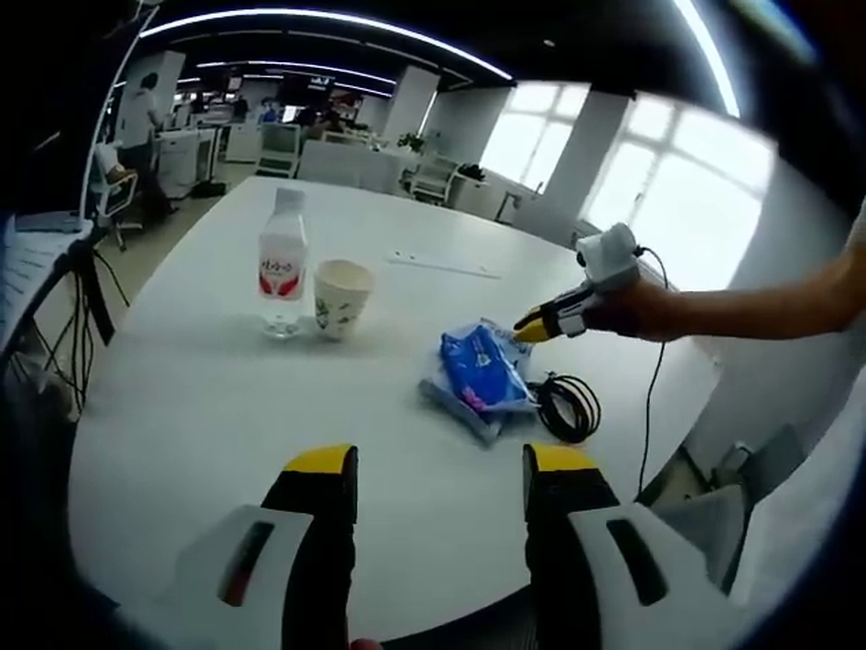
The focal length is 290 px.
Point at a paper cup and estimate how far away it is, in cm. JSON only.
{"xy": [338, 314], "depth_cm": 31.2}
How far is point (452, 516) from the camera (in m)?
0.212
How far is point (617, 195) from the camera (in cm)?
227.3
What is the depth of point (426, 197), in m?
3.238
